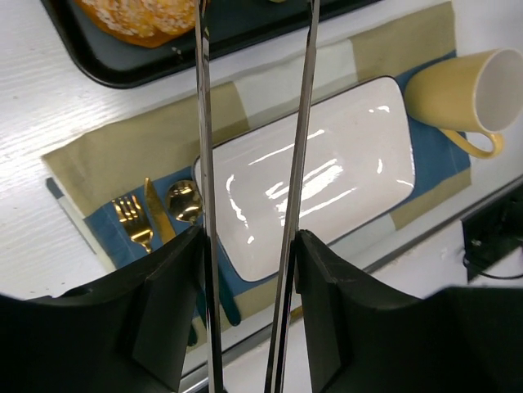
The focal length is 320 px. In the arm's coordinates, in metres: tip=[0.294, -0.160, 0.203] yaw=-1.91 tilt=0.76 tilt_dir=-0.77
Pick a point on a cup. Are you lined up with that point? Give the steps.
Cup: at (471, 93)
Where the gripper would land if it went straight down: (190, 183)
Gap right in the picture ≈ 0.253 m
Gap up in the picture ≈ 0.084 m
Picture right, in the arm's axes = (cos(yaw), sin(yaw)) = (cos(-1.91), sin(-1.91)) = (-0.333, -0.943)
Picture up, in the arm's axes = (-sin(yaw), cos(yaw)) = (0.943, -0.333)
Move = gap right · picture right + gap up · picture up = 0.253 · (-0.333, -0.943) + 0.084 · (0.943, -0.333) = (-0.005, -0.267) m
Target = tip + move = (0.294, -0.160) + (-0.005, -0.267) = (0.289, -0.427) m
Length of the move = √((-0.005)² + (-0.267)²) = 0.267 m
Lined up (within 0.02 m)? 0.267 ≥ 0.02, so no
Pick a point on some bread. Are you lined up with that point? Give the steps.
Bread: at (148, 24)
Where the gripper would land if it went straight down: (190, 183)
Gap right in the picture ≈ -0.033 m
Gap up in the picture ≈ 0.120 m
Picture right, in the arm's axes = (cos(yaw), sin(yaw)) = (cos(-1.91), sin(-1.91)) = (-0.333, -0.943)
Picture up, in the arm's axes = (-sin(yaw), cos(yaw)) = (0.943, -0.333)
Move = gap right · picture right + gap up · picture up = -0.033 · (-0.333, -0.943) + 0.120 · (0.943, -0.333) = (0.124, -0.009) m
Target = tip + move = (0.294, -0.160) + (0.124, -0.009) = (0.418, -0.169) m
Length of the move = √(0.124² + (-0.009)²) = 0.124 m
Lined up (within 0.02 m)? 0.124 ≥ 0.02, so no
